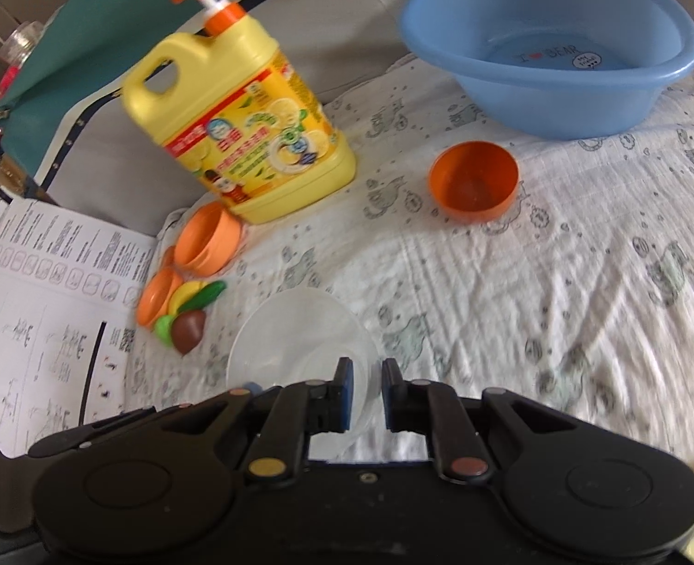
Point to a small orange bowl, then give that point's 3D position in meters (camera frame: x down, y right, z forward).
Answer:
[473,179], at (-0.080, 0.098, 0.247)

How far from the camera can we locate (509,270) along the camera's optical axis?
0.703 feet

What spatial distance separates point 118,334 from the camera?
494mm

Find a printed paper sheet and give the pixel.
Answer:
(54, 302)

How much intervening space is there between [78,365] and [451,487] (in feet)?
2.011

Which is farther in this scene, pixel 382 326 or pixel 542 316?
pixel 382 326

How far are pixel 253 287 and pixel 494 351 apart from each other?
0.239 metres

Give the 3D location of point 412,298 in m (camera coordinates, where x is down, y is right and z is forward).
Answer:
(0.012, 0.047, 0.245)

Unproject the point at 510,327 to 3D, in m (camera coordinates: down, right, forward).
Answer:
(0.029, 0.103, 0.198)

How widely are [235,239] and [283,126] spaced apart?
160 mm

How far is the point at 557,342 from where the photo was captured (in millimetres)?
177

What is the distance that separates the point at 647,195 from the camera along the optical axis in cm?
17.3

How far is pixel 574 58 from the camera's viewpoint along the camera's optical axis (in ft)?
0.812

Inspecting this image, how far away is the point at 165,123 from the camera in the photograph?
0.855 feet

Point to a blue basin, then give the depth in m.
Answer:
[548,57], 0.264 m

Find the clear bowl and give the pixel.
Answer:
[299, 344]

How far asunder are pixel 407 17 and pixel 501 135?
14.0cm

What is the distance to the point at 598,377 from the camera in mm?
153

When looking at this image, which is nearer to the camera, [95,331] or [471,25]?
[471,25]

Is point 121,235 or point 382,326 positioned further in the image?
point 121,235

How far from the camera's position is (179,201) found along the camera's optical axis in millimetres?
553
